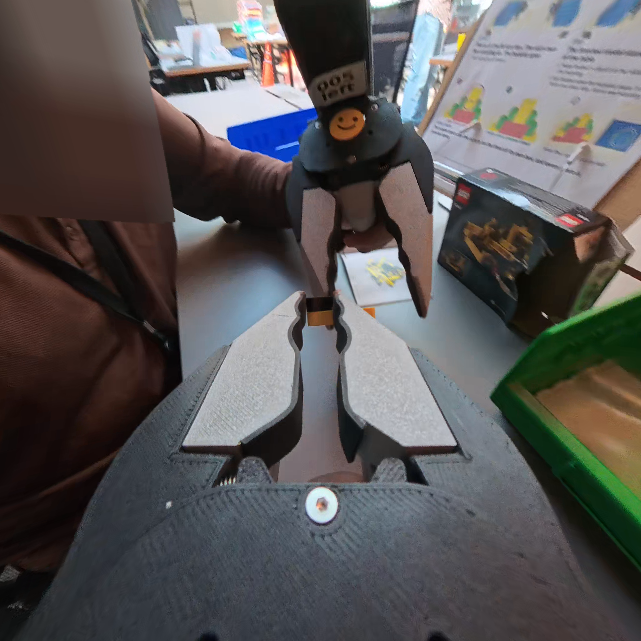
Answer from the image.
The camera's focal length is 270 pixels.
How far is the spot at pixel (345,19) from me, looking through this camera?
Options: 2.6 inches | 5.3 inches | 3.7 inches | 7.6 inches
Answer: 5.3 inches
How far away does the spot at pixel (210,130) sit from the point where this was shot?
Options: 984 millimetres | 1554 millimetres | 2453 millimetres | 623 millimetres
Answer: 984 millimetres
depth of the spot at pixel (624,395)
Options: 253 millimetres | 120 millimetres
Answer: 253 millimetres
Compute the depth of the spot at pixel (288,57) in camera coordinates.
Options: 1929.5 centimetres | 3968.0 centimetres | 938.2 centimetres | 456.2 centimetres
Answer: 456.2 centimetres
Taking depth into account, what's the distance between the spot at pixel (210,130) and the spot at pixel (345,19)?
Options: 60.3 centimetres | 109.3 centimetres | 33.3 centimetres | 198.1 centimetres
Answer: 109.3 centimetres
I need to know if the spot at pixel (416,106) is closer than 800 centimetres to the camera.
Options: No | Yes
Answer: Yes
